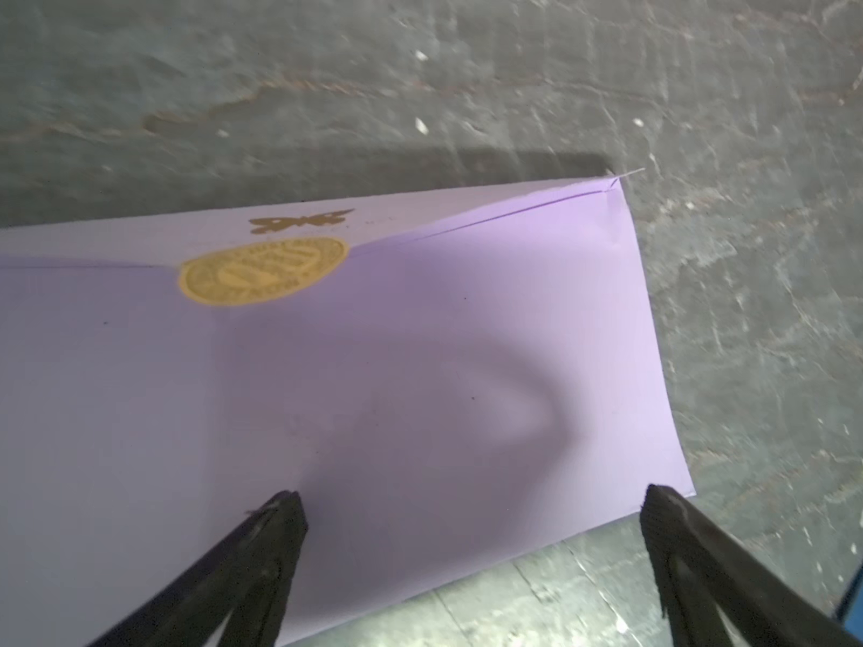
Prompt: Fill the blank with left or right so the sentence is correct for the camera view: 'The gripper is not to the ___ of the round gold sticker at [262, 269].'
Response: left

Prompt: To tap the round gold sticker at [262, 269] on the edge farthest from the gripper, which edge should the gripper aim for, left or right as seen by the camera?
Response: left

